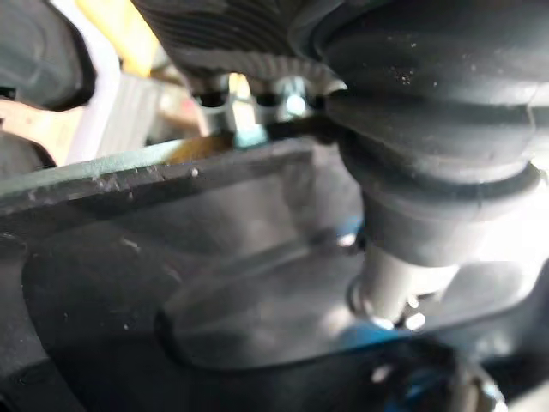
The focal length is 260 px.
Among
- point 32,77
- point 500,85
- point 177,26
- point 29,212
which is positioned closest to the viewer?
point 500,85

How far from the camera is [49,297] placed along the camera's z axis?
5.16 inches

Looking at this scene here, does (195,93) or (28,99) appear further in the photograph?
(28,99)

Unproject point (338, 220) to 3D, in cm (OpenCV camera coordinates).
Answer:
(3.1, 0.4, 14.2)

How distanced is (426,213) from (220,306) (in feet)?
0.411

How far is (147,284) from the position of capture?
5.37 inches

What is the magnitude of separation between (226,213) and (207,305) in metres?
0.058

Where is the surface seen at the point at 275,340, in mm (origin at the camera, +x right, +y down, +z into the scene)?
(-4, 79, 162)

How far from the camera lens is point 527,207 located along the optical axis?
0.199ft

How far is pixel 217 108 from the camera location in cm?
12.2

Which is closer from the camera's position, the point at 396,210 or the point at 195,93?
the point at 396,210

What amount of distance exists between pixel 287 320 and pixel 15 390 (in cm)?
14.2

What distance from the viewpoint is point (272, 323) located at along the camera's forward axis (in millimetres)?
158

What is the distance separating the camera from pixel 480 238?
0.065 meters

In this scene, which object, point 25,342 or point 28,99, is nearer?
point 25,342

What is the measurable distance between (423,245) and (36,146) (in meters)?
0.495

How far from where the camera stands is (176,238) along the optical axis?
0.131 m

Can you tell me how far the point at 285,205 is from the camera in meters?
0.132

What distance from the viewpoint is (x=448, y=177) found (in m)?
0.057

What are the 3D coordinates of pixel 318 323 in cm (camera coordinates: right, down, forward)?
(2.3, 6.8, 16.3)

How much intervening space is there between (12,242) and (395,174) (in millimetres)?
151

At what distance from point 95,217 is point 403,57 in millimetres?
124

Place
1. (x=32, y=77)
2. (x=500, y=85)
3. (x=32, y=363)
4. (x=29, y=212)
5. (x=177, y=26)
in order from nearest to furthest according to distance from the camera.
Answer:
(x=500, y=85) → (x=177, y=26) → (x=29, y=212) → (x=32, y=363) → (x=32, y=77)
